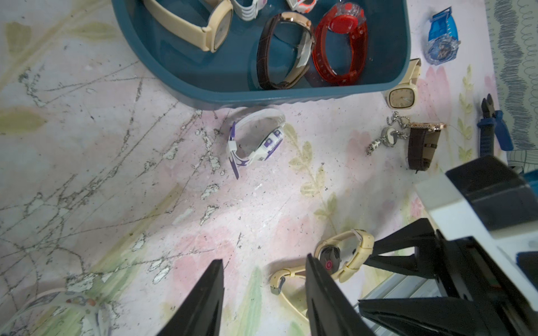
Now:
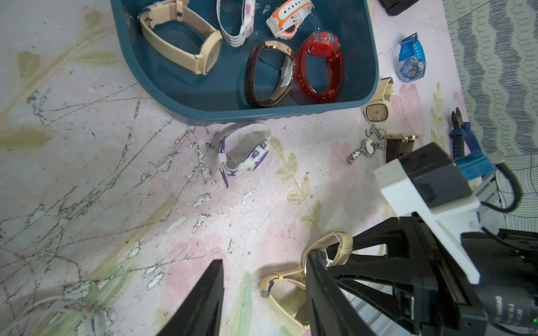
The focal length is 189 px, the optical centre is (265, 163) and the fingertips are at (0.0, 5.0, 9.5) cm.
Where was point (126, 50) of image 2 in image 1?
[123, 21]
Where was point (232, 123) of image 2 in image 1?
[242, 108]
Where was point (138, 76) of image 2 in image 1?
[138, 52]
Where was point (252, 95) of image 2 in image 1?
[265, 76]
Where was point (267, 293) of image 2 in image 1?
[278, 290]
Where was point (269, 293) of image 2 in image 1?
[280, 290]
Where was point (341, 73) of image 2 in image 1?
[364, 52]
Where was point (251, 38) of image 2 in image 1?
[265, 10]
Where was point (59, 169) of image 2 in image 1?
[57, 155]
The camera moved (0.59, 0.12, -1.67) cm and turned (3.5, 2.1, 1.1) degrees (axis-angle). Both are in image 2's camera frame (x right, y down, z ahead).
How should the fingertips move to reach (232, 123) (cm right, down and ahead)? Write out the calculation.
Same point in image 1: (242, 108)
Lens distortion: small
With the camera's turn undone = (242, 108) rotated by (-3.5, -2.1, -1.1) degrees = (234, 121)
Shift in x = 234 - 232 = 2 px, too small to triangulate
Estimated depth ~ 20.4 cm
Right of the camera ~ -3.5 cm
Down from the camera ~ -4.1 cm
From the fingertips = (right, down, depth) - fingertips = (-3.5, -4.1, 20.4) - (0.0, 5.0, 9.5) = (-3.5, -9.1, 10.9) cm
Between the fingers? no
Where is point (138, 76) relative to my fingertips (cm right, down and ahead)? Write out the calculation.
Same point in image 1: (138, 52)
Lens distortion: small
With the camera's turn undone = (138, 52) rotated by (-3.5, -2.1, -1.1) degrees = (130, 67)
Shift in y = 67 - 76 = -9 px, too small to triangulate
Estimated depth ~ 11.2 cm
Right of the camera ~ -7.5 cm
Down from the camera ~ -4.8 cm
From the fingertips = (right, down, depth) - fingertips = (-7.5, -4.8, 11.2) - (0.0, 5.0, 9.5) = (-7.5, -9.8, 1.7) cm
Between the fingers? no
